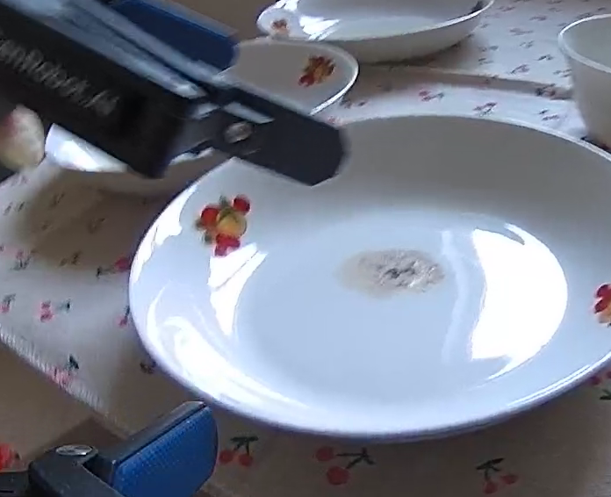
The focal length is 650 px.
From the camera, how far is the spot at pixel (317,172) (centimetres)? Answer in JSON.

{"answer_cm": 18.0}

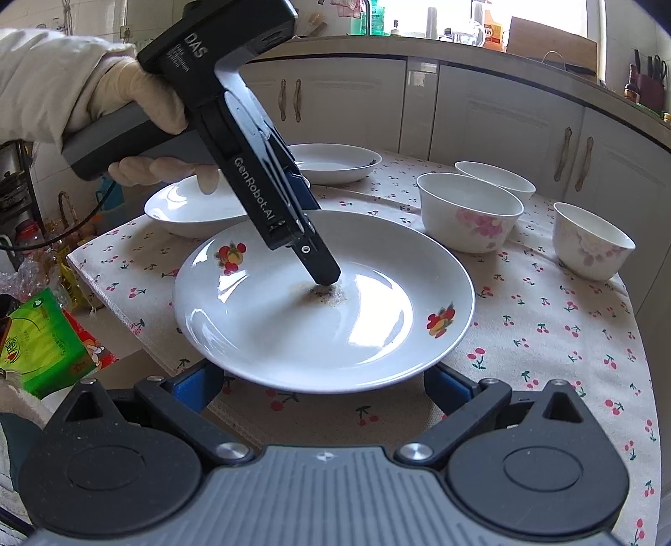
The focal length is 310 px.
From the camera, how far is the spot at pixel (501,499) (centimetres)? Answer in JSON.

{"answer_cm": 3.9}

